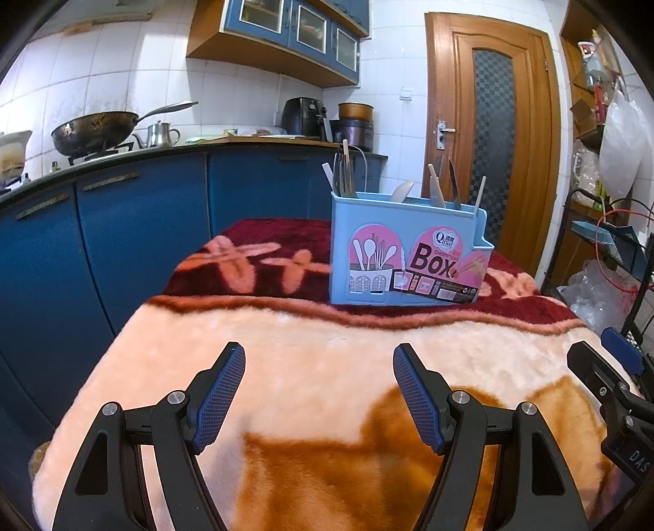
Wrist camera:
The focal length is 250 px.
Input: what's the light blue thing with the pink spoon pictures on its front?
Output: It's a plastic cutlery box with some utensils standing in it.
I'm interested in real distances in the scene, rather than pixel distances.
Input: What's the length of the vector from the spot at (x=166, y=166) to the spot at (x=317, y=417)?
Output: 65.7 cm
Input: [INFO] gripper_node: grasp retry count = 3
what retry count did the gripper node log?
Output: It logged a grasp retry count of 3.
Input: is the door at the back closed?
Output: Yes, the wooden door is shut.
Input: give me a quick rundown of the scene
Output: It's a kitchen with blue cabinets, white tiled walls and a wooden door at the back. A fuzzy red and cream blanket covers the surface in front, with a light blue cutlery box on it. Black gripper fingers with blue pads reach in from the bottom edge.
